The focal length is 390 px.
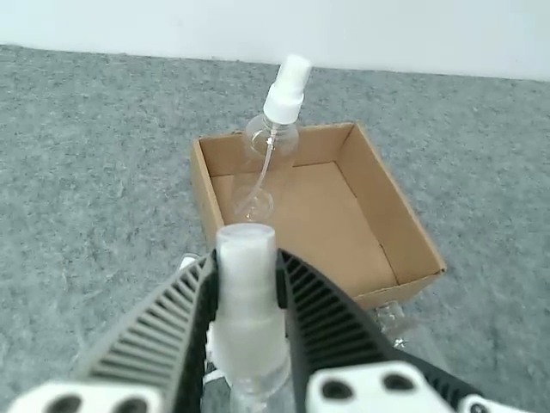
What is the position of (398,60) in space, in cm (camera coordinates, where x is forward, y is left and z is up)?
(50.0, -15.8, 19.0)

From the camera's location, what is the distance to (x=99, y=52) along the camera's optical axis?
1.319ft

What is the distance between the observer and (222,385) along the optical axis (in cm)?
24.9

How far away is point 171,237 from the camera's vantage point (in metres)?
0.30

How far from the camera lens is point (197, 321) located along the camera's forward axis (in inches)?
3.64

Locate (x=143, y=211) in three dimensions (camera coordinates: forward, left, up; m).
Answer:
(0.307, 0.104, -0.002)

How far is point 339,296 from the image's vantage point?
0.319 ft

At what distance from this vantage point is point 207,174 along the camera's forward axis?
28.0cm

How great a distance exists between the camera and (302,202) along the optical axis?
0.35m

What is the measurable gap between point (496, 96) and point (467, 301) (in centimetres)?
32.9

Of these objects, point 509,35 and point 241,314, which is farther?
point 509,35

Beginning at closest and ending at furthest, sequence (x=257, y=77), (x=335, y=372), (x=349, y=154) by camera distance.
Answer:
(x=335, y=372) < (x=349, y=154) < (x=257, y=77)

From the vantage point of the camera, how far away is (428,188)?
39.6 centimetres

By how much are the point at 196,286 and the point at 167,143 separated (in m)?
0.27

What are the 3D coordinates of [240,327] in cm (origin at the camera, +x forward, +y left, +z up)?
(12.0, 1.1, -3.7)

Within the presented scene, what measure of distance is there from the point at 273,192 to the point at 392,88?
0.26 m

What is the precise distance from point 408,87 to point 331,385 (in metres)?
0.49

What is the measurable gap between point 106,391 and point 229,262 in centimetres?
5.3

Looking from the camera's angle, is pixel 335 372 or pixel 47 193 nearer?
pixel 335 372

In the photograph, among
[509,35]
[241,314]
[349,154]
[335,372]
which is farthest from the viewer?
[509,35]

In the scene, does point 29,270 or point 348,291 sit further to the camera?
point 348,291

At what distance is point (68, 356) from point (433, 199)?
0.34 metres

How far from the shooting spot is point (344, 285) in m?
0.31
